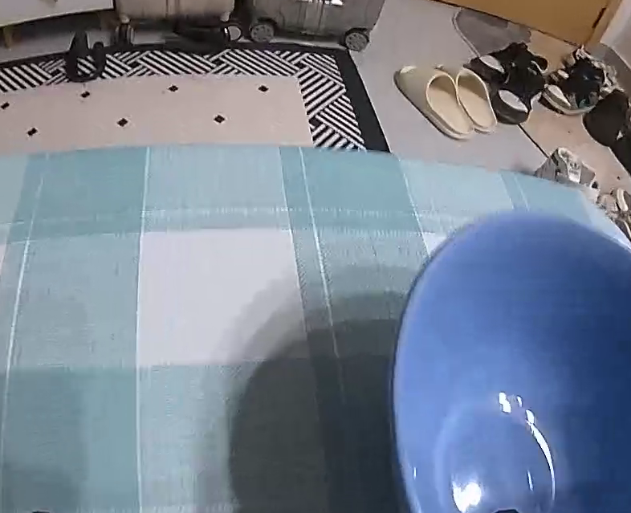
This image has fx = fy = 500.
**Question:** Looking at this photo, what's the depth of the blue bowl at (562, 417)?
**Answer:** 7.9 in

**Question:** What's the spatial distance between the point at (46, 129) and the blue bowl at (562, 417)?
**Answer:** 39.9 in

**Question:** What's the camera's distance to the point at (495, 192)?
**Answer:** 12.2 in

**Question:** Range to the point at (180, 148)?
**Answer:** 11.0 in

**Question:** Say how much deeper the point at (46, 129) sits than the point at (467, 215).
**Answer:** 23.5 in

**Question:** nearer the camera? the point at (120, 493) or the point at (129, 217)
**Answer:** The point at (120, 493)

**Question:** the point at (384, 241) further than 17 in from cam
Answer yes or no.
**Answer:** No

